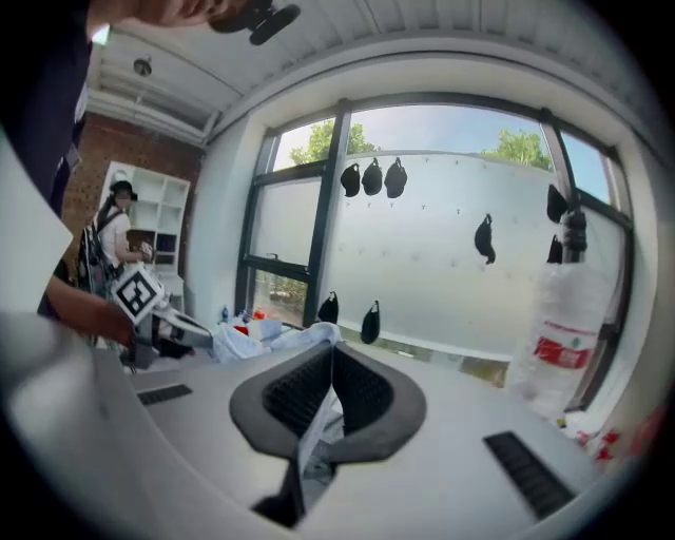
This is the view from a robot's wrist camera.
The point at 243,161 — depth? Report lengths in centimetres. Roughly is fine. That's 128 centimetres.
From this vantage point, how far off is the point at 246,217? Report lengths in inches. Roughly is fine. That's 57 inches.
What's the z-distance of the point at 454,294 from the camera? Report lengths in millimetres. About 792 millimetres.
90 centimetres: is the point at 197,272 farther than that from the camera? Yes
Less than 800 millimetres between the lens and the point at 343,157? No
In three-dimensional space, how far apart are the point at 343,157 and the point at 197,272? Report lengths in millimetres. Looks like 1896 millimetres.
